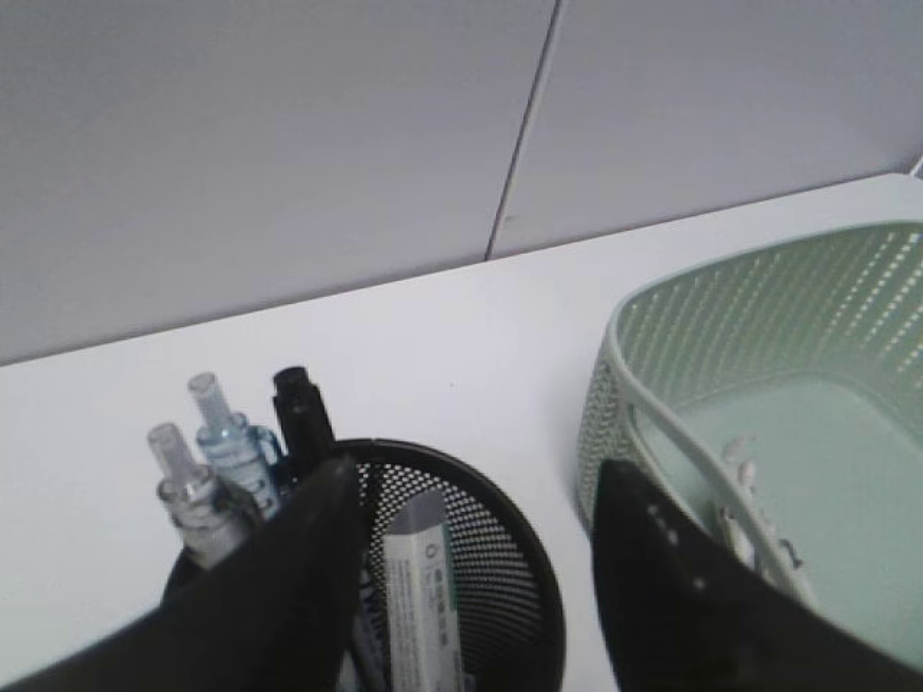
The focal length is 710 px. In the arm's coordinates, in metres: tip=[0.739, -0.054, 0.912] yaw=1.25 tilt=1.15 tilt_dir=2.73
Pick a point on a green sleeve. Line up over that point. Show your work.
Green sleeve: pixel (426, 591)
Spot straight below the gripper: (419, 635)
Error right in the picture ≈ 0.000 m
Error up in the picture ≈ 0.009 m
Picture right, in the arm's axes = (cos(yaw), sin(yaw)) = (cos(1.25), sin(1.25)) = (0.315, 0.949)
Picture up, in the arm's axes = (-sin(yaw), cos(yaw)) = (-0.949, 0.315)
Move = error right × picture right + error up × picture up = 0.000 × (0.315, 0.949) + 0.009 × (-0.949, 0.315) = (-0.009, 0.003) m
Target = tip + move = (0.739, -0.054) + (-0.009, 0.003) = (0.730, -0.051) m
Distance to move = √((-0.009)² + 0.003²) = 0.009 m
Lined up to begin with (within 0.02 m)? 0.009 < 0.02, so yes
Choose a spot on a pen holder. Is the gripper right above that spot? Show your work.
Pen holder: pixel (491, 577)
Spot straight below the gripper: (419, 635)
Error right in the picture ≈ 0.016 m
Error up in the picture ≈ 0.013 m
Picture right, in the arm's axes = (cos(yaw), sin(yaw)) = (cos(1.25), sin(1.25)) = (0.315, 0.949)
Picture up, in the arm's axes = (-sin(yaw), cos(yaw)) = (-0.949, 0.315)
Move = error right × picture right + error up × picture up = 0.016 × (0.315, 0.949) + 0.013 × (-0.949, 0.315) = (-0.007, 0.019) m
Target = tip + move = (0.739, -0.054) + (-0.007, 0.019) = (0.732, -0.035) m
Distance to move = √((-0.007)² + 0.019²) = 0.02025 m
Lined up (within 0.02 m)? 0.02025 ≥ 0.02, so no
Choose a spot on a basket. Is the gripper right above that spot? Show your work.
Basket: pixel (720, 348)
Spot straight below the gripper: (419, 635)
Error right in the picture ≈ 0.133 m
Error up in the picture ≈ 0.148 m
Picture right, in the arm's axes = (cos(yaw), sin(yaw)) = (cos(1.25), sin(1.25)) = (0.315, 0.949)
Picture up, in the arm's axes = (-sin(yaw), cos(yaw)) = (-0.949, 0.315)
Move = error right × picture right + error up × picture up = 0.133 × (0.315, 0.949) + 0.148 × (-0.949, 0.315) = (-0.099, 0.173) m
Target = tip + move = (0.739, -0.054) + (-0.099, 0.173) = (0.640, 0.119) m
Distance to move = √((-0.099)² + 0.173²) = 0.199 m
Lined up (within 0.02 m)? 0.199 ≥ 0.02, so no
